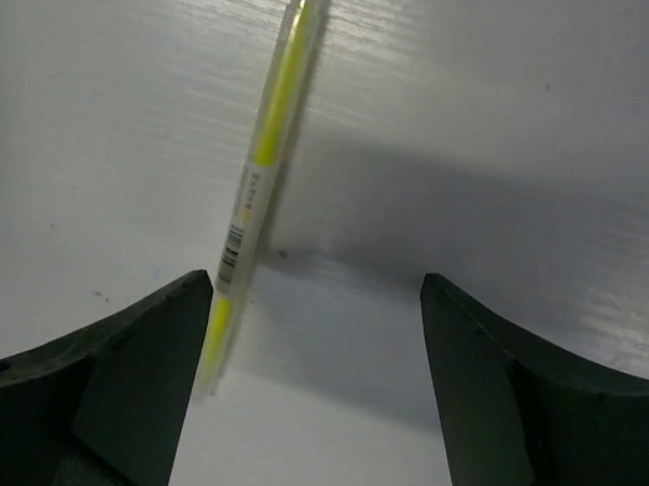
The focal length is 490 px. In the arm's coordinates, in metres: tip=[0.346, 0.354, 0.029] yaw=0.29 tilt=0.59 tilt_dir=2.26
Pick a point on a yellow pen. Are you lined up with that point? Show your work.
Yellow pen: pixel (265, 151)
Going straight down, the gripper lands at: (321, 272)
Offset right in the image ≈ -0.015 m
Offset up in the image ≈ 0.039 m
Image right, in the arm's axes = (cos(yaw), sin(yaw)) = (cos(0.29), sin(0.29)) = (0.958, 0.286)
Image up, in the arm's axes = (-sin(yaw), cos(yaw)) = (-0.286, 0.958)
Move = offset right · image right + offset up · image up = -0.015 · (0.958, 0.286) + 0.039 · (-0.286, 0.958) = (-0.026, 0.033) m
Target = tip + move = (0.346, 0.354) + (-0.026, 0.033) = (0.320, 0.387) m
Length of the move = √((-0.026)² + 0.033²) = 0.042 m
Lined up (within 0.02 m)? 0.042 ≥ 0.02, so no
